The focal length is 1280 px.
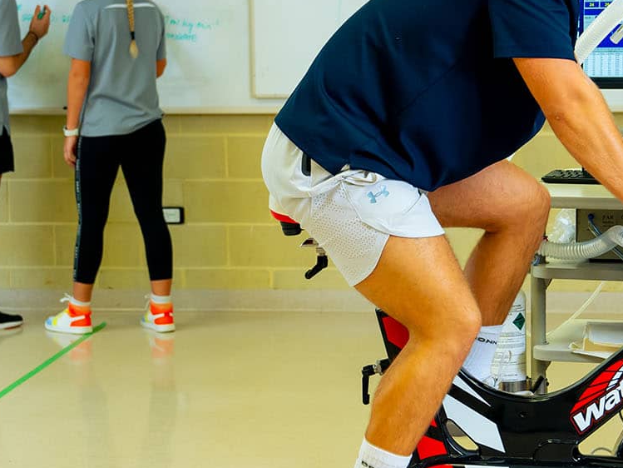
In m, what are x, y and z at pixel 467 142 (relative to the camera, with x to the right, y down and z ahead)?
(0.26, -0.15, 2.12)

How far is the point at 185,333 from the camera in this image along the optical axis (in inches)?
209

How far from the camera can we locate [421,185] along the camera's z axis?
2.11 metres

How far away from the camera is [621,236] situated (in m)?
2.64

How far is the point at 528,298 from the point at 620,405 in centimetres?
151

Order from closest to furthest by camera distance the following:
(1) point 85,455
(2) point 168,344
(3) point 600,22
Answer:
(3) point 600,22 < (1) point 85,455 < (2) point 168,344

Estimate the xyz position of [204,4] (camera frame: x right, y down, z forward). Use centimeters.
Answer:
(-46, -99, 556)

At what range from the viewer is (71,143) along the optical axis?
5372 millimetres

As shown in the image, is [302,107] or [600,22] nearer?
[302,107]

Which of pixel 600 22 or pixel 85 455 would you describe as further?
pixel 85 455

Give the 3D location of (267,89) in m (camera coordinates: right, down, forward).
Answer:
(-0.19, -0.63, 5.57)

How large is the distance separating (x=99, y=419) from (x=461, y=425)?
6.70 ft

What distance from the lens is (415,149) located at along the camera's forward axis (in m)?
2.09

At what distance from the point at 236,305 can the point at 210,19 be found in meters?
1.27

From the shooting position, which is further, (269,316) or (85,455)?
(269,316)

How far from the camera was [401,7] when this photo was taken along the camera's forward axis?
2076 mm

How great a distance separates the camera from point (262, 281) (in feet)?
18.9

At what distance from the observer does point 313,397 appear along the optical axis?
4.21m

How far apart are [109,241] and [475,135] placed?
12.7 ft

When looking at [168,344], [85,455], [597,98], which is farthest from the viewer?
[168,344]

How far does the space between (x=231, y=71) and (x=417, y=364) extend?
3.67m

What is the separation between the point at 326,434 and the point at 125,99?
1.98 meters

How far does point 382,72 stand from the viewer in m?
2.10
